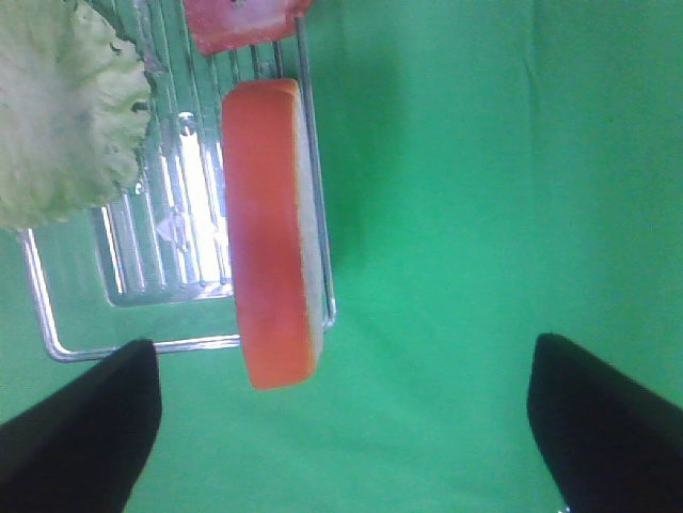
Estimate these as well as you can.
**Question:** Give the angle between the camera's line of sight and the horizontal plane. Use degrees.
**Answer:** 74

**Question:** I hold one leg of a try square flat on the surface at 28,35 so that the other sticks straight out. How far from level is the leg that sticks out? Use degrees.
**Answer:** 17

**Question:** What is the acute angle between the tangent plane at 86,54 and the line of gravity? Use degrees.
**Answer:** 77

